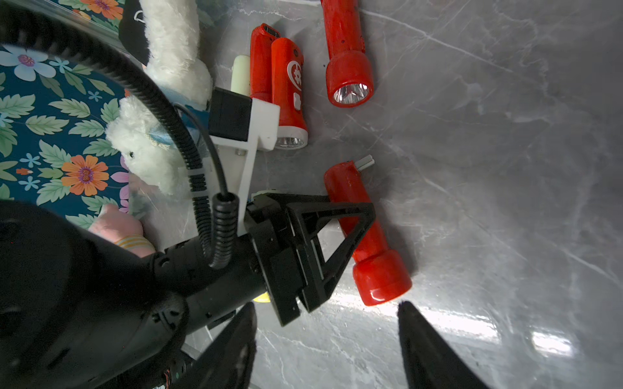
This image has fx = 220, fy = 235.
Q1. Out of the spot at pixel [539, 275] and the cream torch at [240, 72], which one is the farther away? Use a full sentence.
A1. Of the spot at pixel [539, 275] and the cream torch at [240, 72], the one farther from the camera is the cream torch at [240, 72].

Q2. How far off is the spot at pixel [486, 304] from whoever took this picture? Roughly is fine. Use a full sentence.
A2. The picture puts the spot at pixel [486, 304] at a depth of 7 inches.

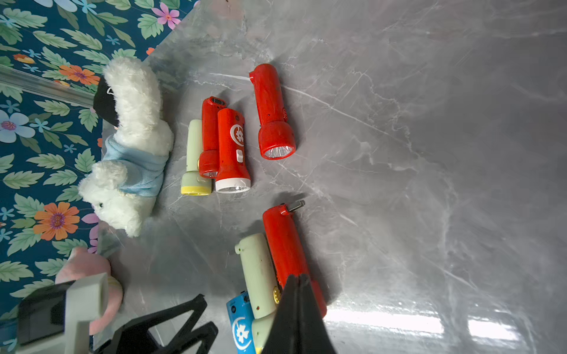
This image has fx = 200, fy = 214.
Q3. Out of the spot at pixel [208, 75] and the spot at pixel [414, 87], which one is the farther away? Use a full sentence.
A3. Of the spot at pixel [208, 75] and the spot at pixel [414, 87], the one farther from the camera is the spot at pixel [208, 75].

Q4. How far off is the prong at [296, 204] from whoever took this picture? Roughly is fine. Use a full sentence.
A4. The picture puts the prong at [296, 204] at a depth of 9 inches.

